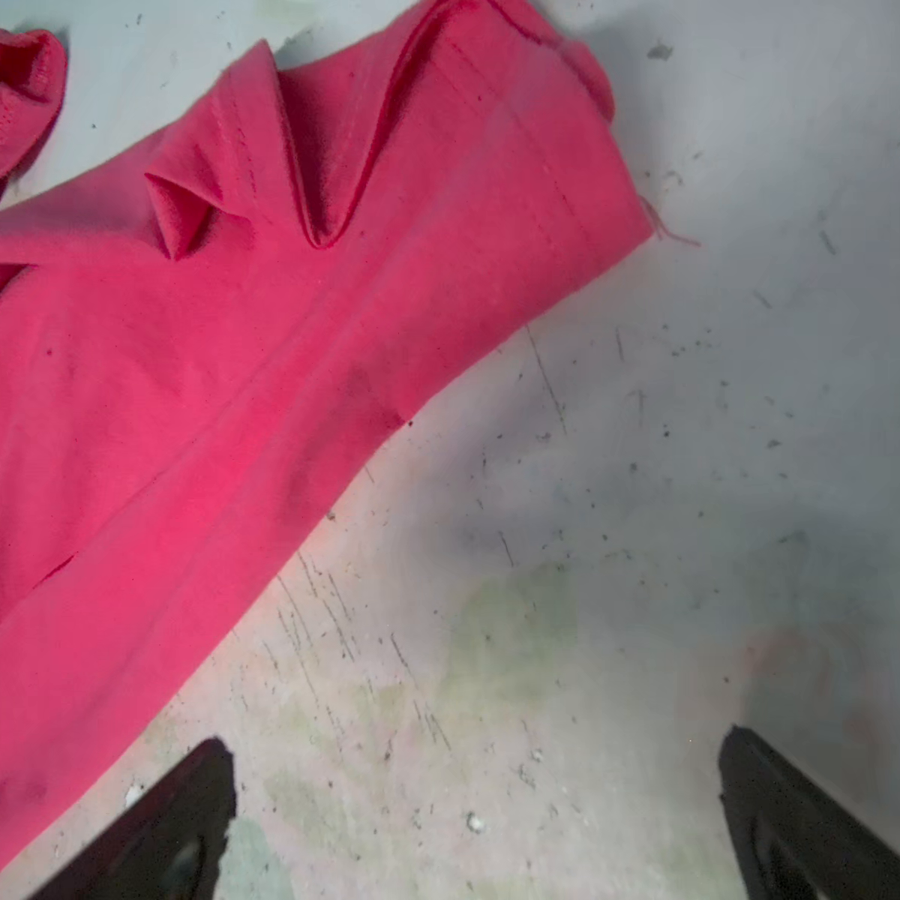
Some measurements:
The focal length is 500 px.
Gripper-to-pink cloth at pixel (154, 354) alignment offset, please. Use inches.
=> 4.1 to the left and 1.7 up
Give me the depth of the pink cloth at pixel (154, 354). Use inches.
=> 6.8
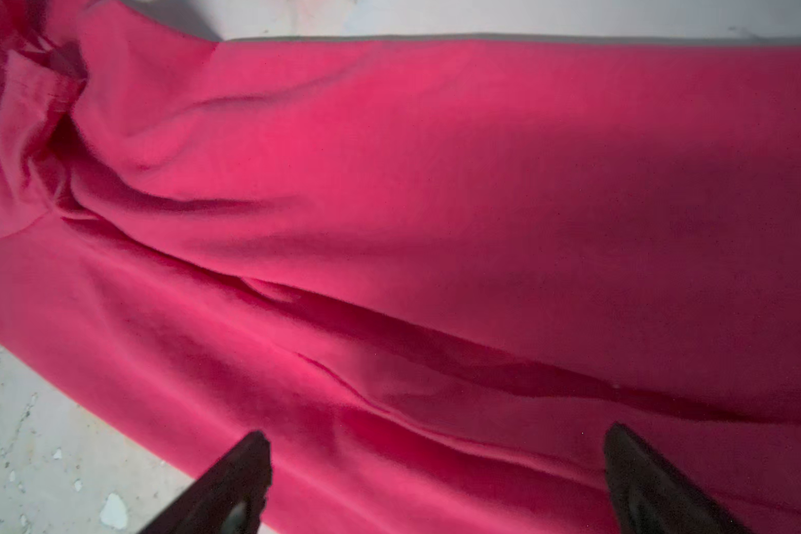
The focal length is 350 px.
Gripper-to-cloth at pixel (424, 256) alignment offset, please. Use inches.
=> 0.0 to the left and 1.0 up
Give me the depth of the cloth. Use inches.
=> 5.1
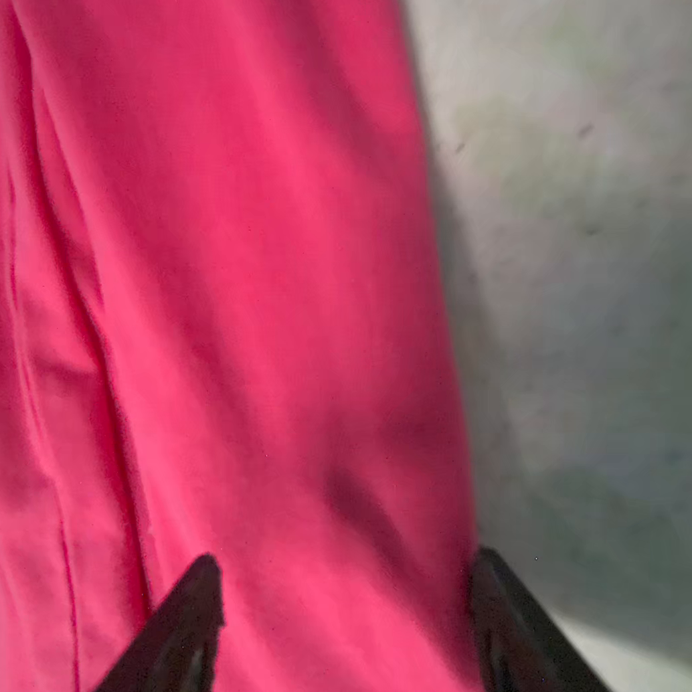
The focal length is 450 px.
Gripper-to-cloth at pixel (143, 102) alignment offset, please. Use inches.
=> 1.9 to the left and 3.2 up
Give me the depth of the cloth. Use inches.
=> 4.5
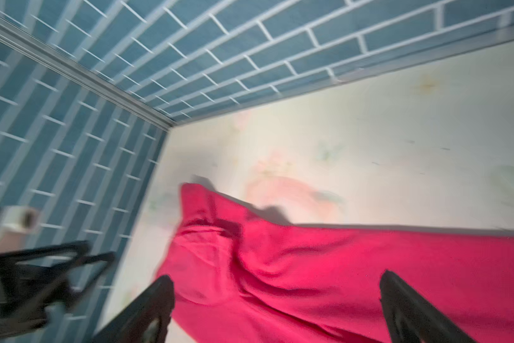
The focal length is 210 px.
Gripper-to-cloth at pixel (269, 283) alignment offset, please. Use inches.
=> 0.1 to the left and 7.3 down
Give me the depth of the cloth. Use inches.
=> 11.6
